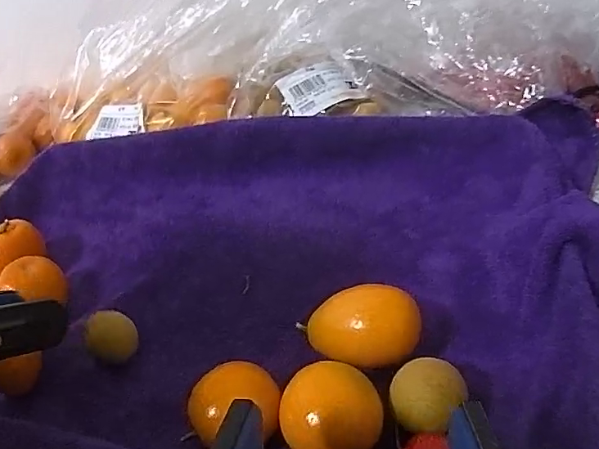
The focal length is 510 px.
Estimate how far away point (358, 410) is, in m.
0.155
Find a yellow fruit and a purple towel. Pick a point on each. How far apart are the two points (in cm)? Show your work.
Yellow fruit: at (371, 324), depth ≈ 17.7 cm
Purple towel: at (216, 232), depth ≈ 26.3 cm
Gap across the image ≈ 9.1 cm
Depth gap = 26.3 - 17.7 = 8.6 cm
Straight-line distance = √(gap across the image² + depth gap²) = √(9.1² + 8.6²) = 12.5 cm
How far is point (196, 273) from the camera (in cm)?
24.2
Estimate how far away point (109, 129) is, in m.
0.340
